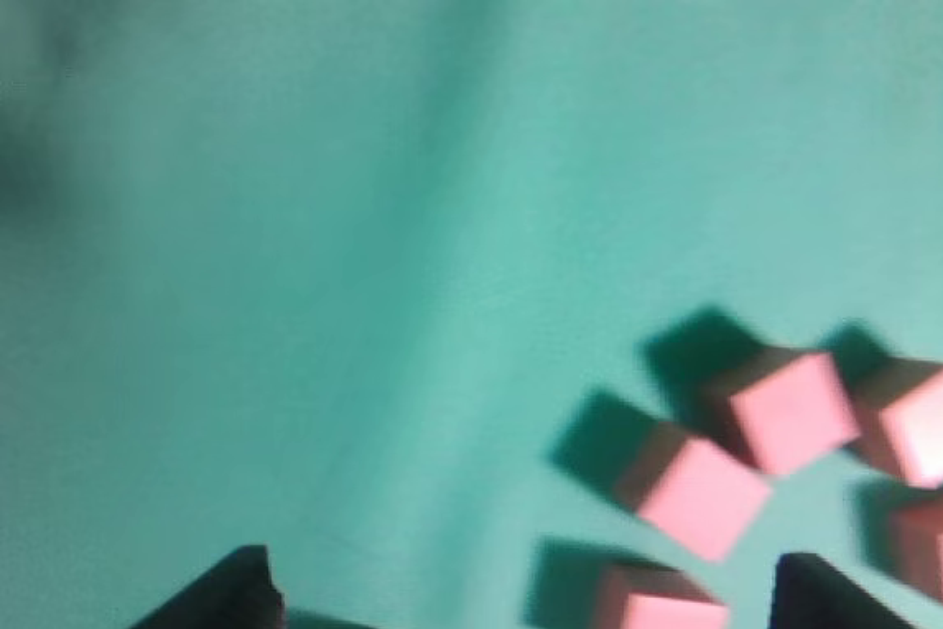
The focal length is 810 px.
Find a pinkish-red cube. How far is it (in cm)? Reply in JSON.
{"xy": [685, 486], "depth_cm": 24.1}
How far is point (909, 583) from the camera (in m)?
0.296
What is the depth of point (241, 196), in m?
0.233
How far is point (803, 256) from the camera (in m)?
0.272
